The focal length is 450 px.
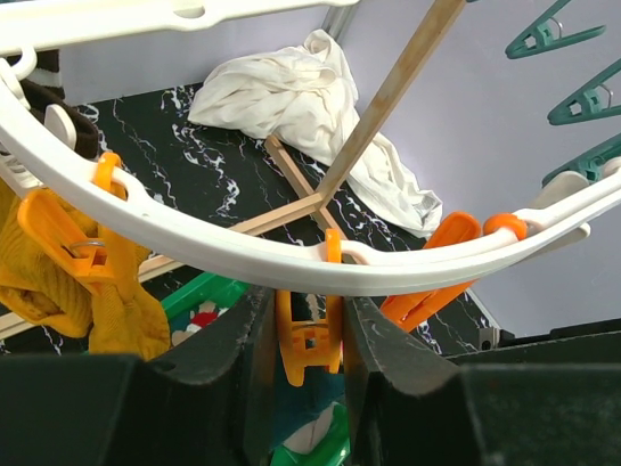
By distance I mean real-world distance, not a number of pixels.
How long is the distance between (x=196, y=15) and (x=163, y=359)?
120 millimetres

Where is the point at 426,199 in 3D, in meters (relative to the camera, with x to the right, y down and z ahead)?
(0.202, -0.057, 0.769)

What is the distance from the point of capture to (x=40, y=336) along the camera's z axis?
1.525ft

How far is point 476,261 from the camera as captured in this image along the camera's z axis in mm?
121

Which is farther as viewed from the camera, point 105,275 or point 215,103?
point 215,103

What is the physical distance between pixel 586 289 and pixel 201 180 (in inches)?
22.28

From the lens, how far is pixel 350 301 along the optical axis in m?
0.12

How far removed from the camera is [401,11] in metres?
0.69

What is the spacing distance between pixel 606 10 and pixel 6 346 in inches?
28.91

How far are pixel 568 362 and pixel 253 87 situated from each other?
2.026 feet

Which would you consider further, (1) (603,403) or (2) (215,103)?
(2) (215,103)

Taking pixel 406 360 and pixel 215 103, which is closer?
pixel 406 360

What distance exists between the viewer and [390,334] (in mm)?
94

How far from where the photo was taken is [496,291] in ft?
2.37

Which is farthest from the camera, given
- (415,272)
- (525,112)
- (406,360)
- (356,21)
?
(356,21)

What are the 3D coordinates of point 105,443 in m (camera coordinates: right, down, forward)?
(-0.015, 0.016, 0.033)

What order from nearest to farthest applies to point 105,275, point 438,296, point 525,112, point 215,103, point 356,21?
point 105,275 < point 438,296 < point 525,112 < point 215,103 < point 356,21

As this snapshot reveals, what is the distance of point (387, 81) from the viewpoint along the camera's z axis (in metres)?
0.48

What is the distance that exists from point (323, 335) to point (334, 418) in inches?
16.65

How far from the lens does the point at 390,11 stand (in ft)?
2.31

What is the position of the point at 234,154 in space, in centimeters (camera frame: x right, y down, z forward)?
(-11.6, -12.0, 67.9)

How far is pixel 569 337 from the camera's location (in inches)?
6.55

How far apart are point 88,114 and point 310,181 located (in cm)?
33.3
